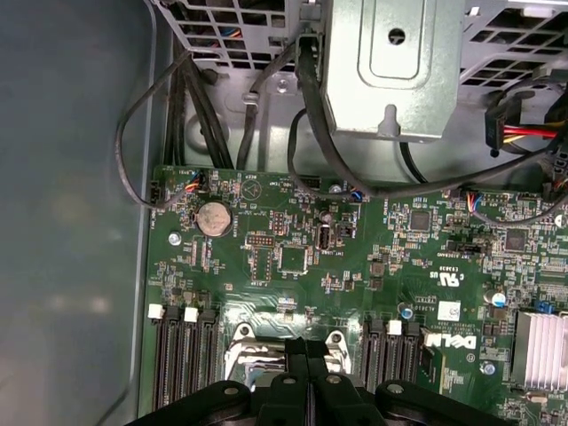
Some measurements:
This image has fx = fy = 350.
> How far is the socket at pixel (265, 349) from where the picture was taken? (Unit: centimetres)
20.6
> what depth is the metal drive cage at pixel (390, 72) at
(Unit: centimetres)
12.7
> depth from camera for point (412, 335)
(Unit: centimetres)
19.3
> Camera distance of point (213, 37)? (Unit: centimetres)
17.7
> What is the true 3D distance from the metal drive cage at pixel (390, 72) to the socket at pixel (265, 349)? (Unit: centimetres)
16.0
